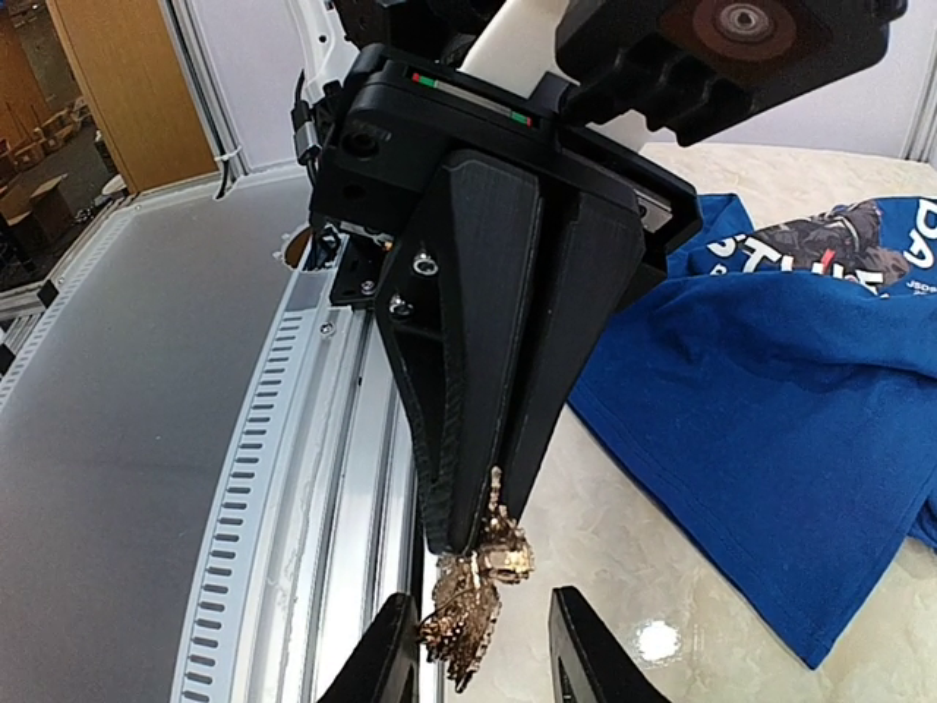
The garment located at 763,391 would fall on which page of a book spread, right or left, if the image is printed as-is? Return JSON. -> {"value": "right"}
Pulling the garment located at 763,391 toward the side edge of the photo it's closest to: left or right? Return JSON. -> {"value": "right"}
